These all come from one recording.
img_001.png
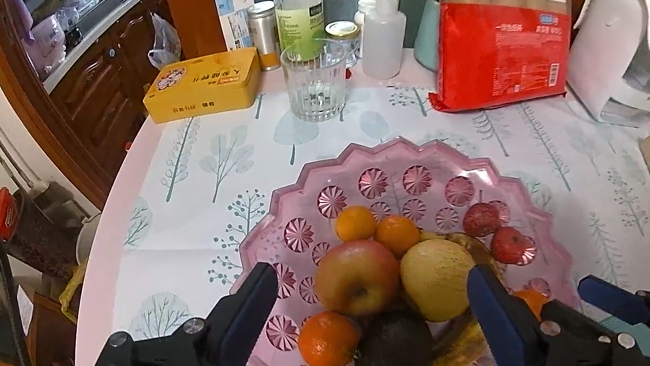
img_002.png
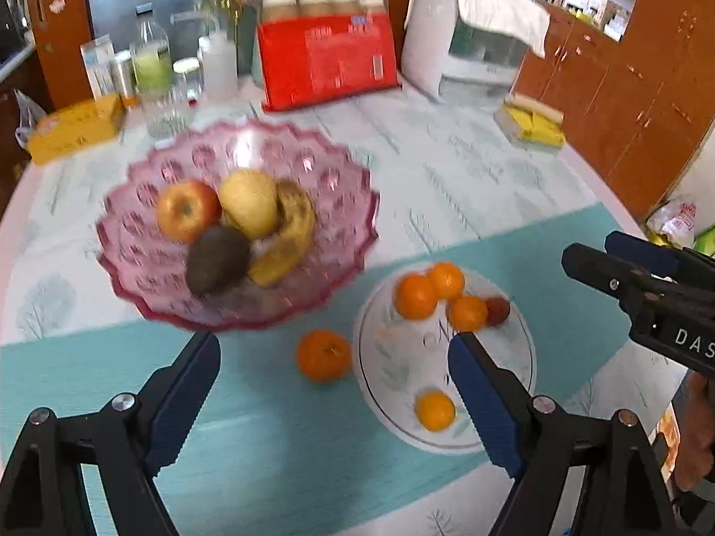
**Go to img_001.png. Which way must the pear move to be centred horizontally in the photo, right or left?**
Left

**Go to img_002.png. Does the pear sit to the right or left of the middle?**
Left

